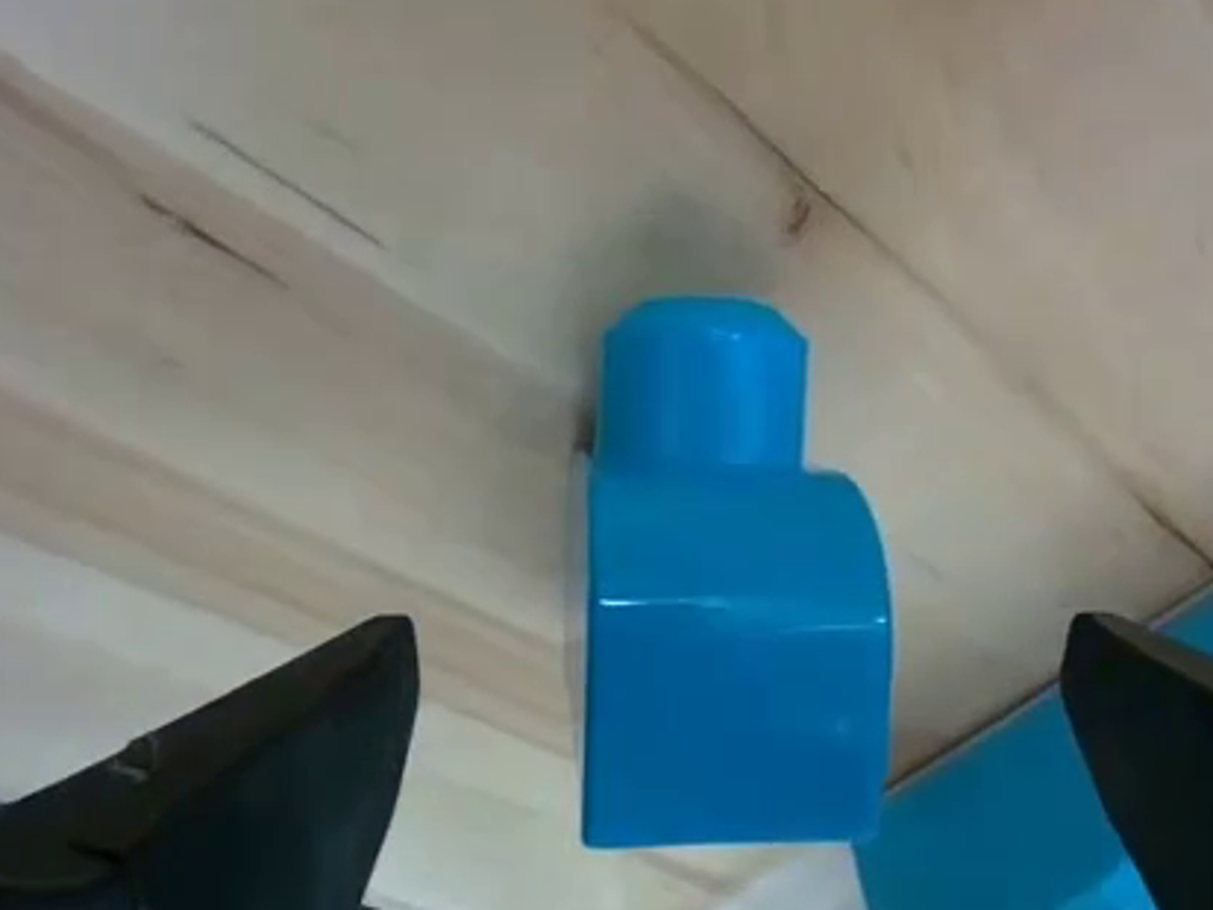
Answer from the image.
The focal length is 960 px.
Input: How far does the camera sit from the blue rounded block at (741, 641)? A rough figure will do.
Output: Around 10 cm.
Input: how wide the blue rounded block at (741, 641) is? A rough figure will do.
Output: Around 3 cm.
Input: Along whichever side is longest, how long is the blue rounded block at (741, 641)? A rough figure will do.
Output: Around 6 cm.
